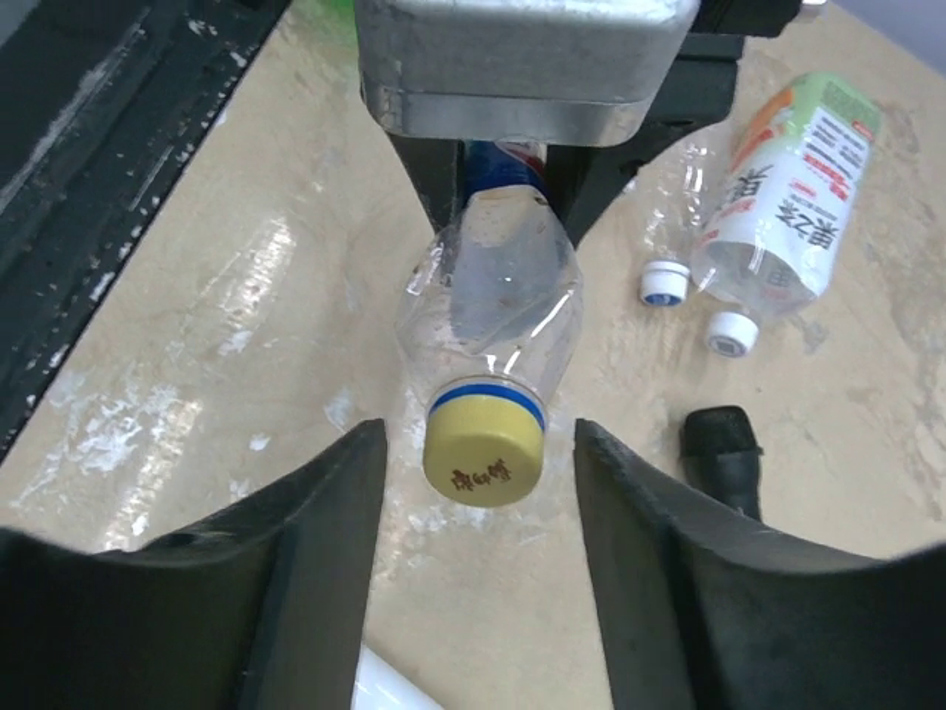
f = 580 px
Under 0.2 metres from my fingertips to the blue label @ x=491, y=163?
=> yep
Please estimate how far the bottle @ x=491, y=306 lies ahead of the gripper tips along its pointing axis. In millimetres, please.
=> 34
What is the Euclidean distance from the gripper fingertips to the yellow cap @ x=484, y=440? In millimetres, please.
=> 15
